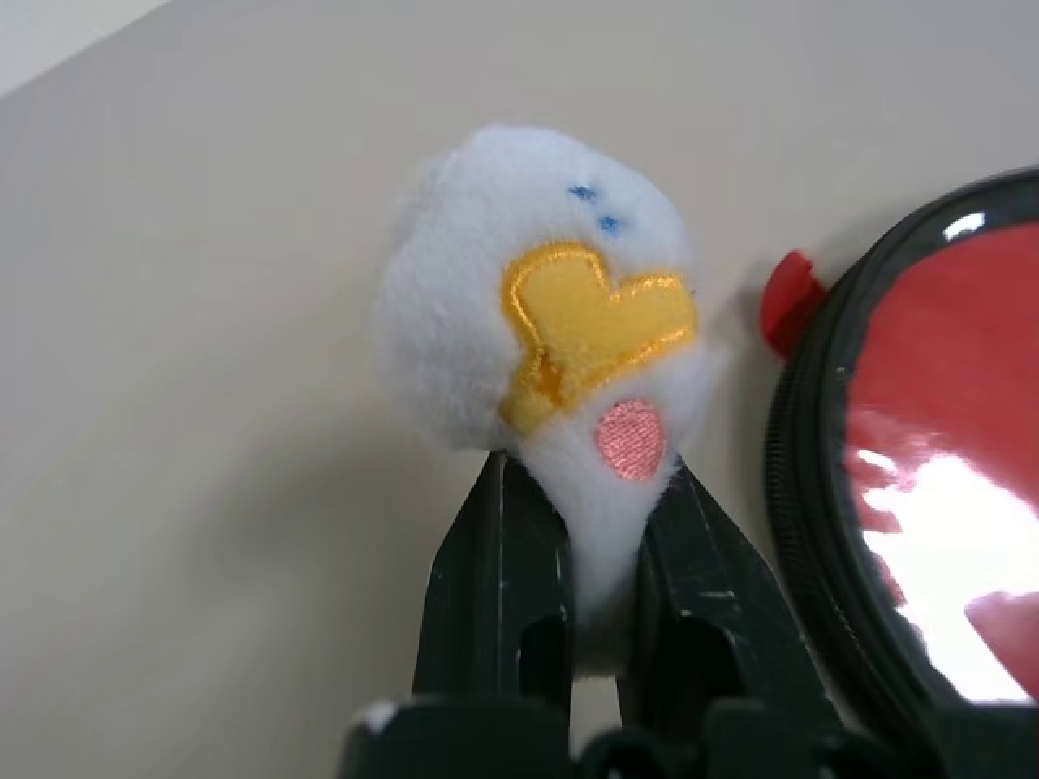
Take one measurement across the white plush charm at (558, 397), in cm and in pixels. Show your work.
Physical size ≈ 3.7 cm
Endpoints: (380, 347), (682, 433)
Apparent size = √((682 - 380)² + (433 - 347)²) = 314 px
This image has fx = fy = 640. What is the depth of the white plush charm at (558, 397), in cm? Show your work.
Depth = focal length × physical size / apparent size = 640 × 3.7 / 314 = 7.5 cm
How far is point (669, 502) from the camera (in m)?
0.07
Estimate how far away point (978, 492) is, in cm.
14.0
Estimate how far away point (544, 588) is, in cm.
6.1
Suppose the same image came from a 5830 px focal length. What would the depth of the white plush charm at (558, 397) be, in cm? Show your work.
Depth = focal length × physical size / apparent size = 5830 × 3.7 / 314 = 68.7 cm
